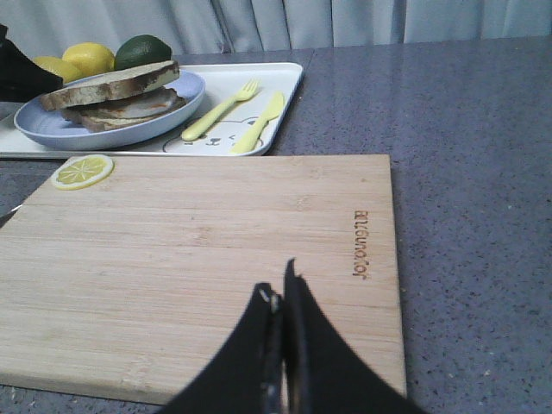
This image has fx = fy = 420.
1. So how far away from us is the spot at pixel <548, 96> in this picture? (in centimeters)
48.3 cm.
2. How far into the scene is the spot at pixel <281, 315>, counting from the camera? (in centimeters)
9.4 cm.
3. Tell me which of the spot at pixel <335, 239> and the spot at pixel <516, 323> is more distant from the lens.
The spot at pixel <335, 239>.
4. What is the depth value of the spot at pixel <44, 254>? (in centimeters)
32.9 cm.
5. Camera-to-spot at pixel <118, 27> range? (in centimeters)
77.1 cm.
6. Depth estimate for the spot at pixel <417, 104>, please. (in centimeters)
50.5 cm.
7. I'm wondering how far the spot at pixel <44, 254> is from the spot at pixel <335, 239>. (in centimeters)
22.2 cm.
